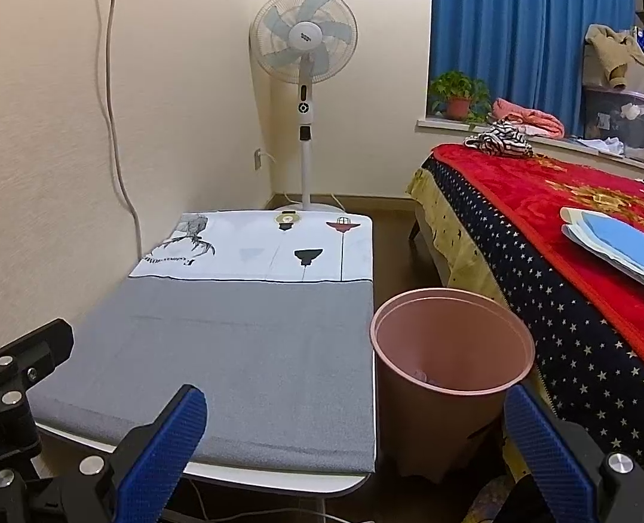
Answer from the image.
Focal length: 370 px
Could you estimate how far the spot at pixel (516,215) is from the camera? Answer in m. 0.61 meters.
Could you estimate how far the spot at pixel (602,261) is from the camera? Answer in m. 0.41 meters.
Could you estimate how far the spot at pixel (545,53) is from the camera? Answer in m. 1.94 meters.
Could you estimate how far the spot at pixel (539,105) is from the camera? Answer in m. 2.12 meters.
